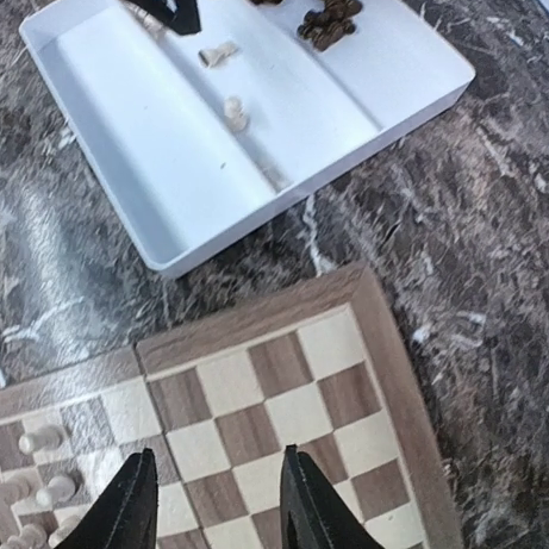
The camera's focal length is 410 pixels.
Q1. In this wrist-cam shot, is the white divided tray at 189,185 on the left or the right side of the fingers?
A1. Left

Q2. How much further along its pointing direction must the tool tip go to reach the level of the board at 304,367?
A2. Roughly 10.8 centimeters

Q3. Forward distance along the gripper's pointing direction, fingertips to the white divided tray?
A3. Roughly 20.3 centimeters

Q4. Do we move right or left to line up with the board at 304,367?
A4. Right

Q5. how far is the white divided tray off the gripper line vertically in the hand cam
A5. Up 1.9 centimeters

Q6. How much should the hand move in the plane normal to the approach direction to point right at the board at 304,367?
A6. Right 4.6 centimeters; down 5.6 centimeters

